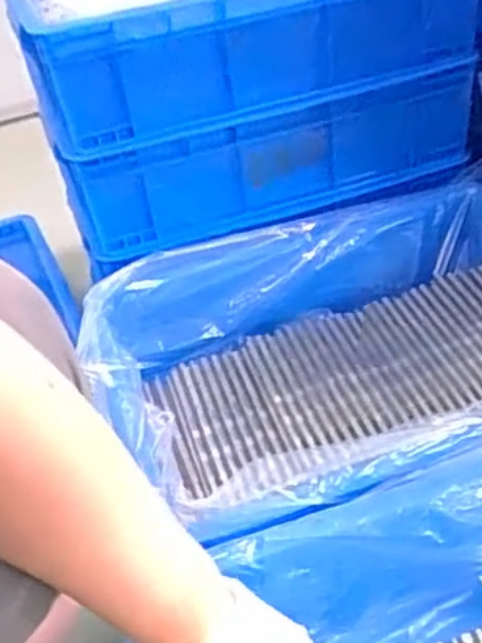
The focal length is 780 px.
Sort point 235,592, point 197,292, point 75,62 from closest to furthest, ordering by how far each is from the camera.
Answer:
1. point 235,592
2. point 75,62
3. point 197,292

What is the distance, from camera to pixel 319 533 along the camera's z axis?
0.478m

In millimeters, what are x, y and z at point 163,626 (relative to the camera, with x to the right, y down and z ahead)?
(-37, 144, 355)

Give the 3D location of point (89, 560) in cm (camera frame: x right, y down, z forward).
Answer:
(-6.5, 10.3, 32.8)

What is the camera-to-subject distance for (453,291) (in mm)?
741

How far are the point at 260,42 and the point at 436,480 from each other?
0.415m

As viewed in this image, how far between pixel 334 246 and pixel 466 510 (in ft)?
1.107

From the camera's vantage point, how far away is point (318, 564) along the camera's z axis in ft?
1.625

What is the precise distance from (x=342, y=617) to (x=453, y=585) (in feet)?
0.276

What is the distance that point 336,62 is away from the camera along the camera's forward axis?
73.8 centimetres

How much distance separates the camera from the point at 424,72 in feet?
2.522

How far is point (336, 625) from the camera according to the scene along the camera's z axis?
0.534m

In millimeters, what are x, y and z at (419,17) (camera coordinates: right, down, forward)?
(164, -274, 739)

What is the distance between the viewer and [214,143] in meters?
0.737

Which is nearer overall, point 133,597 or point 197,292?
point 133,597

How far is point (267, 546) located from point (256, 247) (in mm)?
339

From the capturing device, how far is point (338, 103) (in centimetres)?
75.8

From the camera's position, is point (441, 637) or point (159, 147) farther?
point (159, 147)

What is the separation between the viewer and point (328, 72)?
74.2 cm

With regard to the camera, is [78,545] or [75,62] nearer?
[78,545]

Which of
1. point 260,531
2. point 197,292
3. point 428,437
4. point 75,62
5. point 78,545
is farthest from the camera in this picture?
point 197,292

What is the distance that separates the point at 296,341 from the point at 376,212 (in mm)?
160

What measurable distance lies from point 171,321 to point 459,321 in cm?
26.6
